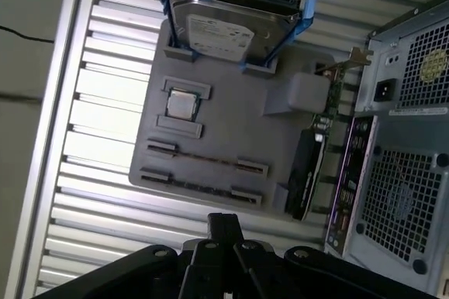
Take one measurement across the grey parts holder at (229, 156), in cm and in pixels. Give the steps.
True size: about 16.5 cm
Edges: (212, 203), (241, 69)
Size in pixels = sqrt((241 - 212)^2 + (203 - 69)^2) = 137 px
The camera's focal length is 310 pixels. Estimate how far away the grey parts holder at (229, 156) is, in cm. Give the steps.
Depth = focal length * true size / size in pixels = 310 * 16.5 / 137 = 37.3 cm
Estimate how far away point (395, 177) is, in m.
0.274
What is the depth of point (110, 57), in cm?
37.5
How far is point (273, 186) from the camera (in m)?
0.371
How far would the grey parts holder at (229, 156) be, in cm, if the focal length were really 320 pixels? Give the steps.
Depth = focal length * true size / size in pixels = 320 * 16.5 / 137 = 38.5 cm
